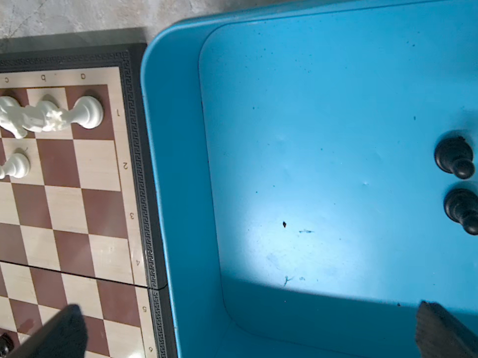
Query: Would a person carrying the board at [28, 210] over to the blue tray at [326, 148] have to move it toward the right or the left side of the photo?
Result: Right.
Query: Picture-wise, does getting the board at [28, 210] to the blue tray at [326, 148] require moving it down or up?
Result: Up.
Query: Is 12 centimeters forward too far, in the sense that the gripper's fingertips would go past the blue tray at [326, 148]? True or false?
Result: True.
